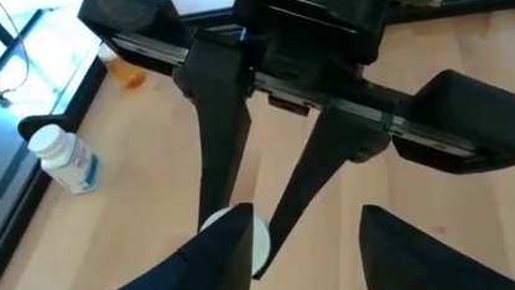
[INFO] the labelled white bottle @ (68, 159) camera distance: 46.5 centimetres
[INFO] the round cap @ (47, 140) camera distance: 45.7 centimetres
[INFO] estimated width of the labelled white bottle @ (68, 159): 5.2 centimetres
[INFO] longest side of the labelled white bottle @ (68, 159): 9.3 centimetres
